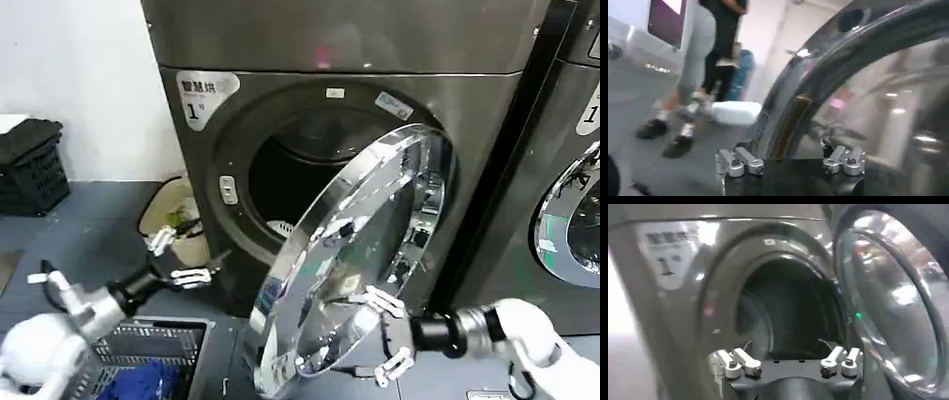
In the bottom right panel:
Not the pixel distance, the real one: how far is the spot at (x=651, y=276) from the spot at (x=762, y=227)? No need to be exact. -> Around 26 centimeters.
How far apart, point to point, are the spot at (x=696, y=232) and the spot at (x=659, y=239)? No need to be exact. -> Around 7 centimeters, point to point.
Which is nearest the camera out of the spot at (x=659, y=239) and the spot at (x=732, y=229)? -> That would be the spot at (x=659, y=239).
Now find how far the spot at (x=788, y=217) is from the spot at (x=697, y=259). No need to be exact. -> Around 29 centimeters, point to point.
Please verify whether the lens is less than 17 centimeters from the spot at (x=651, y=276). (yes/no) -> no
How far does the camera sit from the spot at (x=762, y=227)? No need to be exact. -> Looks like 43 centimeters.
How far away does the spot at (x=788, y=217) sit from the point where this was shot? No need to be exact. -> The depth is 49 centimeters.
